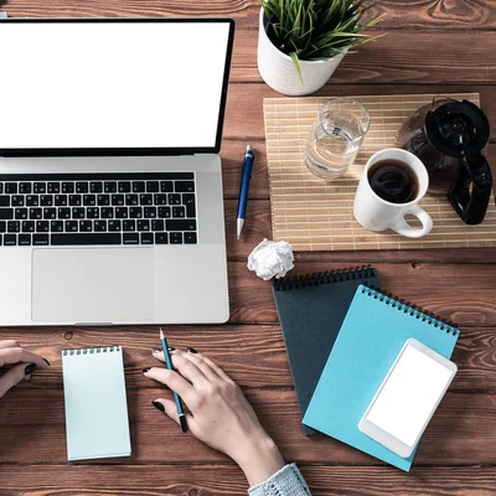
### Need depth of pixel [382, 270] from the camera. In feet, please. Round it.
5 feet

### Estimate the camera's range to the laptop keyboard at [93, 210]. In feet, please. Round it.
5 feet

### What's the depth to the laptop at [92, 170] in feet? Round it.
5 feet

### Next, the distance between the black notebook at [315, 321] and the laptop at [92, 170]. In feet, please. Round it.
1 foot

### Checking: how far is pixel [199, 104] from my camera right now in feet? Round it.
4 feet

